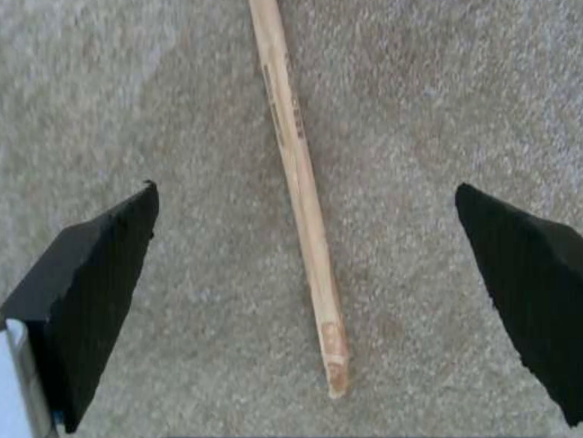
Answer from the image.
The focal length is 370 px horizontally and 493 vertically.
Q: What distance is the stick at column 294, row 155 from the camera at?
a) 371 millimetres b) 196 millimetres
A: b) 196 millimetres
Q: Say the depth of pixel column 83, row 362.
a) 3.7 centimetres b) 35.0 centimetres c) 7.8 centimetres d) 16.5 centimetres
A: c) 7.8 centimetres
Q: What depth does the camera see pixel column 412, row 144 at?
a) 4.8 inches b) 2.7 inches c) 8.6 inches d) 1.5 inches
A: c) 8.6 inches
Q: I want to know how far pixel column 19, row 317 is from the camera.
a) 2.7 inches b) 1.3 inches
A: a) 2.7 inches
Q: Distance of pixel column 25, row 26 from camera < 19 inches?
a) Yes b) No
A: a) Yes
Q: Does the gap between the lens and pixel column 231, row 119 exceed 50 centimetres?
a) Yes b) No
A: b) No
